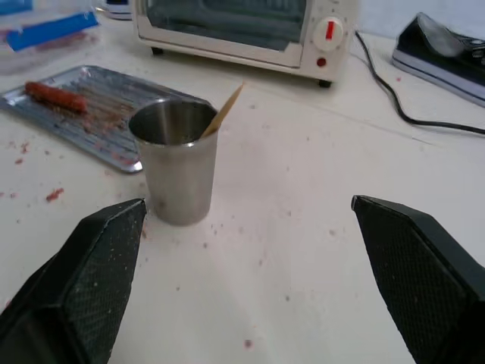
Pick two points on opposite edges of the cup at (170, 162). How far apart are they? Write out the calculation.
True size ~ 5.0 cm
Endpoints: (141, 162), (214, 162)
Apparent size = 214 - 141 = 73 px
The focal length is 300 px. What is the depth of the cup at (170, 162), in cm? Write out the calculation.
Depth = focal length * true size / apparent size = 300 * 5.0 / 73 = 20.5 cm
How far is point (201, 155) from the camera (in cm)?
19.8
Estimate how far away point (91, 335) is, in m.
0.063
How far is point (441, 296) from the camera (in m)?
0.062
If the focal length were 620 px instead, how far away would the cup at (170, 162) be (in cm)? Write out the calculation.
Depth = focal length * true size / apparent size = 620 * 5.0 / 73 = 42.5 cm
